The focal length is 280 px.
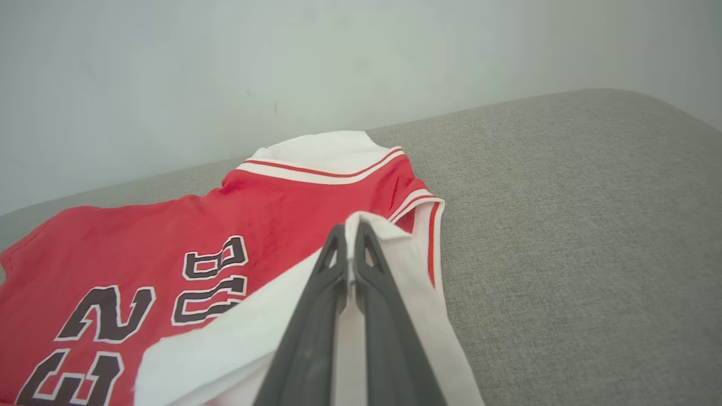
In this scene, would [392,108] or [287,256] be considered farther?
[392,108]

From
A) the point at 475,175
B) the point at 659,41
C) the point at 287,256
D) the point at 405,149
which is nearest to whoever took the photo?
the point at 287,256

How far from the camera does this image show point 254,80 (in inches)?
17.32

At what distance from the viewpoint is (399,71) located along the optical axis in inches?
16.98

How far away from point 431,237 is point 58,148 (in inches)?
29.53

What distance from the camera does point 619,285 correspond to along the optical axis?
0.476 ft

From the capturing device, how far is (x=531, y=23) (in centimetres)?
38.4

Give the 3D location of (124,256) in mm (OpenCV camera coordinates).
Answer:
(-219, 29, 246)

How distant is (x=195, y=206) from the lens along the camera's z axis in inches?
10.68

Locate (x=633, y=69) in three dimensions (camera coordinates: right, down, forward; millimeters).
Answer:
(437, -252, 418)

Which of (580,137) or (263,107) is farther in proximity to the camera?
(263,107)

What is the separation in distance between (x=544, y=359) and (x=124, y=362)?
0.802 feet

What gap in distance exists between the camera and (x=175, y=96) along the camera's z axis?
456mm

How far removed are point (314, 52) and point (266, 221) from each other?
1.056 ft

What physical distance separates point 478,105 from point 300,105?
303 millimetres

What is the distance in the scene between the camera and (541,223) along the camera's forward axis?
182 millimetres

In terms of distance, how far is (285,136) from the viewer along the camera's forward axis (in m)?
0.51
